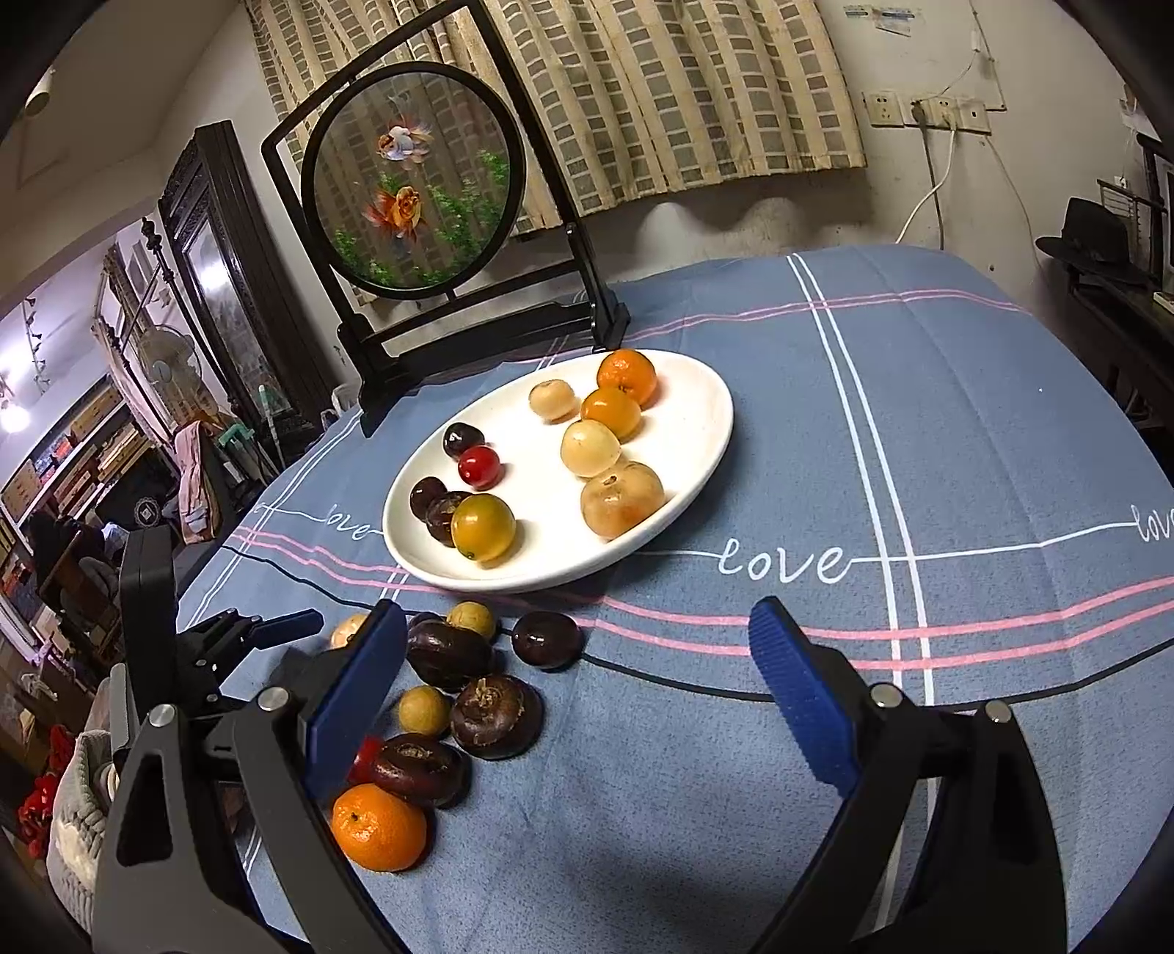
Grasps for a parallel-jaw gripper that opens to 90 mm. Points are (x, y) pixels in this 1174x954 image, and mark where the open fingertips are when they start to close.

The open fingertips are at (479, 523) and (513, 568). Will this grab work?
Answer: Yes

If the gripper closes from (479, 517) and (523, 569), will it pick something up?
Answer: Yes

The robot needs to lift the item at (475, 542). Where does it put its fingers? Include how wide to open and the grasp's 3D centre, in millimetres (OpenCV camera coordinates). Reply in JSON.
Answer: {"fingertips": [[453, 569], [540, 522]], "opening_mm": 61, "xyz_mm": [-51, 41, 264]}

